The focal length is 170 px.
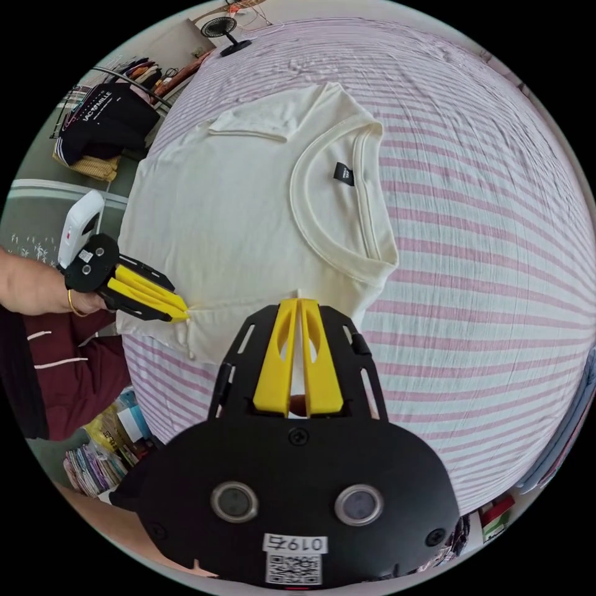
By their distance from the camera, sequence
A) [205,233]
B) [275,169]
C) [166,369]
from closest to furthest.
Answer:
[275,169] → [205,233] → [166,369]

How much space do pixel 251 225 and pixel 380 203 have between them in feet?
0.632

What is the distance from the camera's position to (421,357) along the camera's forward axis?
0.201m

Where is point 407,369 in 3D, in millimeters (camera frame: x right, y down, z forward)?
(152, 95, 208)

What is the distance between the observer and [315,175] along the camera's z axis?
21.8 centimetres

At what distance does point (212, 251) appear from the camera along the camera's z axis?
276 millimetres

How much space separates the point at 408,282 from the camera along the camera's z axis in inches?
8.03

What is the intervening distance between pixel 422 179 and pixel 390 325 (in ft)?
0.718

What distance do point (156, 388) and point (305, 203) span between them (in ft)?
1.976

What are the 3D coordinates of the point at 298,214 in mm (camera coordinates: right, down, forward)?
(-3, -124, 229)

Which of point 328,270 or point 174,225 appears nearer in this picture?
point 328,270

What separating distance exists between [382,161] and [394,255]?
14.9 centimetres

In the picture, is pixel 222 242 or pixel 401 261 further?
pixel 222 242

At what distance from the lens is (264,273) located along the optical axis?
9.88 inches

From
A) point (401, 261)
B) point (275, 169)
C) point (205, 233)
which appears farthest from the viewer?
point (205, 233)

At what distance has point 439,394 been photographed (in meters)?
0.192

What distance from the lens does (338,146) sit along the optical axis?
0.201m

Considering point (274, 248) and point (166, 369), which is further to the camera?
point (166, 369)

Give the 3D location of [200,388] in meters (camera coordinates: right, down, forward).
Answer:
(-0.217, 0.188, 0.315)

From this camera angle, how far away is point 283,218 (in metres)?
0.237

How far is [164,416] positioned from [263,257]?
0.582 m

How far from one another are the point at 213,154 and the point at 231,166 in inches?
3.16

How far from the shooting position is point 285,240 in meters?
0.238
